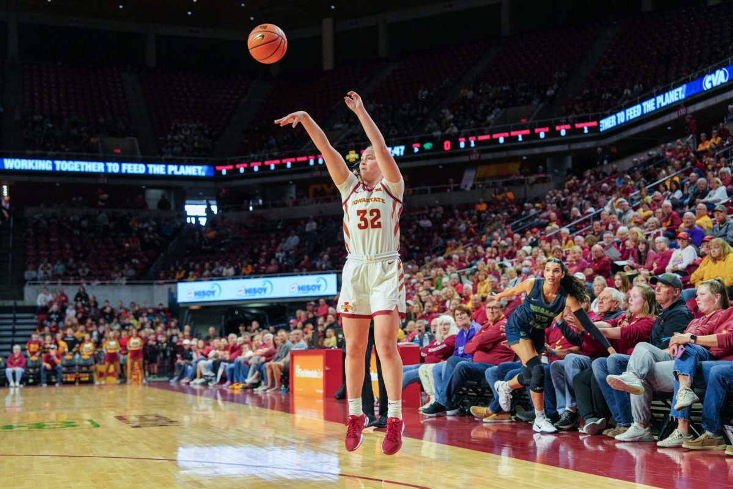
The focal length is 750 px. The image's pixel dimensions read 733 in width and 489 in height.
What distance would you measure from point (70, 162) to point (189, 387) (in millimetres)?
16398

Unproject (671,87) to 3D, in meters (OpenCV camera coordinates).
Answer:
(9.34, -4.82, 23.06)

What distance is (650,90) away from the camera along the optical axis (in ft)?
81.3

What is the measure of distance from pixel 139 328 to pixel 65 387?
419cm

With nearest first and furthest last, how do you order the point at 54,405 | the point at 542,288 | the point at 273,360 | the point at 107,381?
1. the point at 542,288
2. the point at 54,405
3. the point at 273,360
4. the point at 107,381

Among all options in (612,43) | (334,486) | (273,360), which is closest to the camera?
(334,486)

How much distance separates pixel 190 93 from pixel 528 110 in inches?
666

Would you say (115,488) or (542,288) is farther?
(542,288)

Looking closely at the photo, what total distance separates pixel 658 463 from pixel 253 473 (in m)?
2.80

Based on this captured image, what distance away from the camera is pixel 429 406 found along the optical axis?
30.0 feet

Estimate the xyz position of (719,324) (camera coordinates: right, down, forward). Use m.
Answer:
(2.84, 0.65, 6.05)

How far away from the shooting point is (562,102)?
2872 cm

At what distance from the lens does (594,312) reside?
28.7ft

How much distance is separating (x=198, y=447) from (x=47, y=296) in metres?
22.0

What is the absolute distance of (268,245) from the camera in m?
29.4

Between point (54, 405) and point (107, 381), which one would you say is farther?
point (107, 381)

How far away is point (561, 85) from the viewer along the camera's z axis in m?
29.3

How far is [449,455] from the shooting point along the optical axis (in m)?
5.80

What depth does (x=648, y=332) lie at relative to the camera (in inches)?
272

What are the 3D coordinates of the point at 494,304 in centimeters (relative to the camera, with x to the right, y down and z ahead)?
(147, 69, 863)

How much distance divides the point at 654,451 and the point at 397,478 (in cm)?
228

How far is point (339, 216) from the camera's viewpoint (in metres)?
30.5
